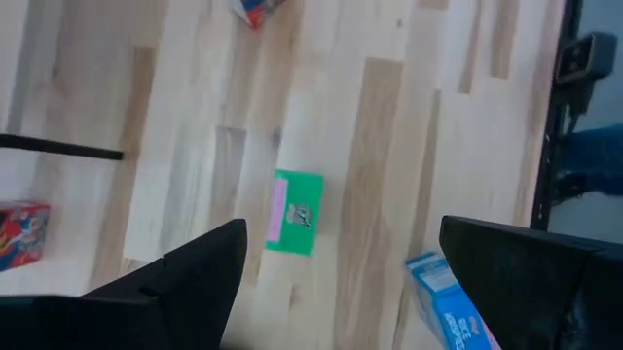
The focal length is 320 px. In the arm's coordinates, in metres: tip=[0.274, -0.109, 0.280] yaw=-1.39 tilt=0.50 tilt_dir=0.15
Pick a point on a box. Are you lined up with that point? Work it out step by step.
Box: at (24, 215)
Where the gripper would land: (319, 228)
Error right in the image ~ -0.345 m
Error up in the image ~ 0.015 m
Image right, in the arm's axes = (cos(yaw), sin(yaw)) = (cos(-1.39), sin(-1.39)) = (0.180, -0.984)
Image up, in the arm's axes = (-sin(yaw), cos(yaw)) = (0.984, 0.180)
Move = error right * image right + error up * image up = -0.345 * (0.180, -0.984) + 0.015 * (0.984, 0.180) = (-0.047, 0.342) m
Goal = tip + move = (0.274, -0.109) + (-0.047, 0.342) = (0.227, 0.233) m
Distance to move = sqrt((-0.047)**2 + 0.342**2) = 0.345 m
Lined up (within 0.02 m)? 0.345 >= 0.02, so no
